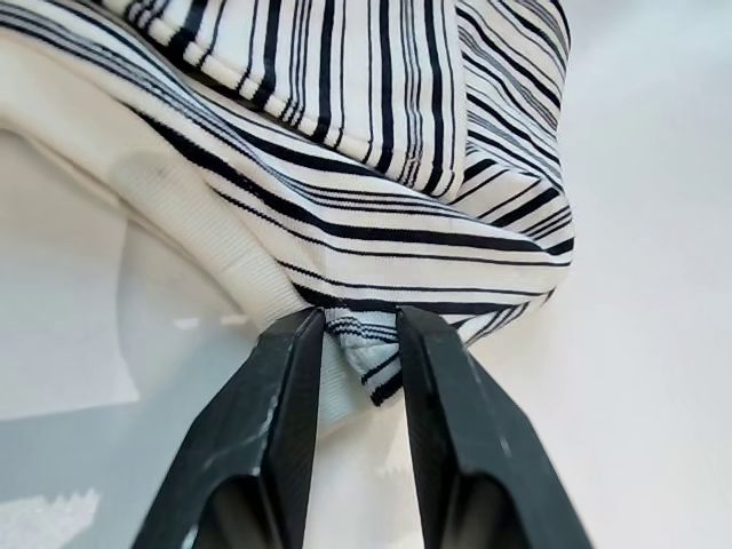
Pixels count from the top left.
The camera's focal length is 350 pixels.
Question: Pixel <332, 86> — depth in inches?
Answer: 4.4

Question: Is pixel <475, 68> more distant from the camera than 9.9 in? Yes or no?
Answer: No

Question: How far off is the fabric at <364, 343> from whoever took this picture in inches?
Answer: 3.9

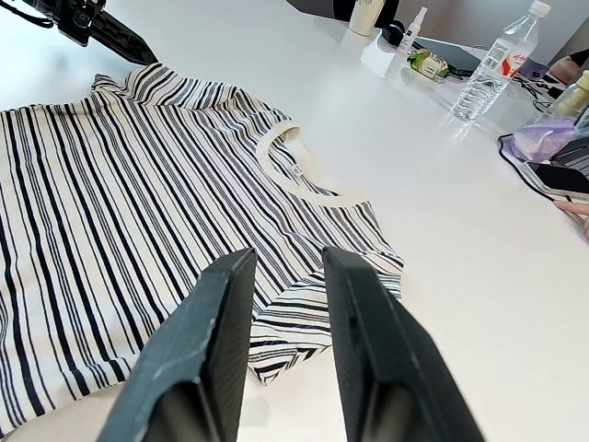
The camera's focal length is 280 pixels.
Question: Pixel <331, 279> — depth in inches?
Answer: 3.4

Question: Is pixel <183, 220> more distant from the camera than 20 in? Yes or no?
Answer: No

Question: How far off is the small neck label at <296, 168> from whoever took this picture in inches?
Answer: 13.2

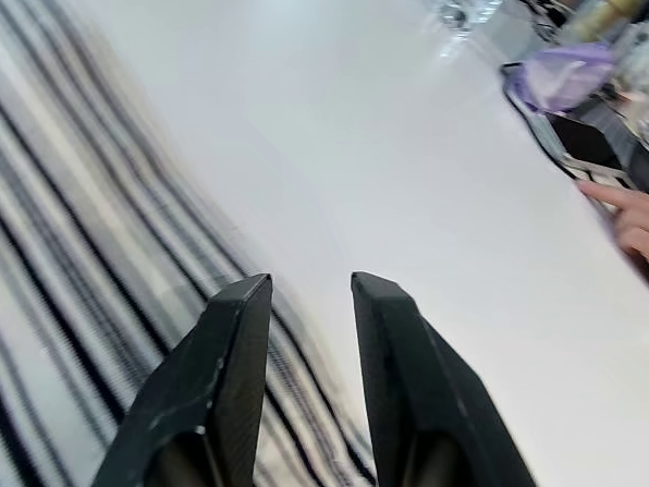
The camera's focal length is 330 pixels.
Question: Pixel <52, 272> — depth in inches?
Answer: 4.1

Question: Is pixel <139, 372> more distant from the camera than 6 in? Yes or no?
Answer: No

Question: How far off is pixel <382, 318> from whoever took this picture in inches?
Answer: 2.7

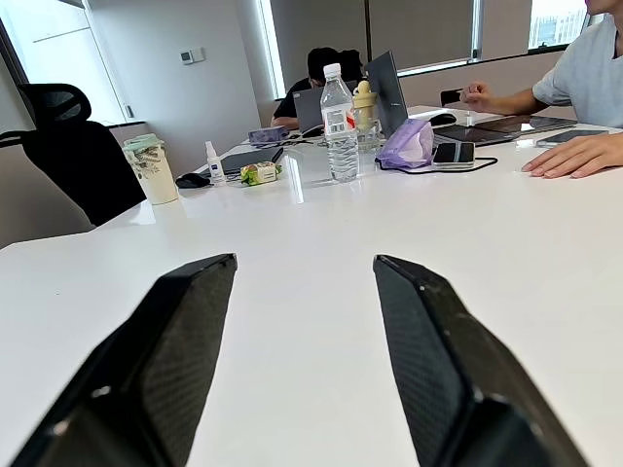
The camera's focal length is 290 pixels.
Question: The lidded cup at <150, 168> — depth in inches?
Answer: 25.7

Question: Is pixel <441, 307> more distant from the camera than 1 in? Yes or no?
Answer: Yes

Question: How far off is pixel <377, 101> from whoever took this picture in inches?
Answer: 33.3

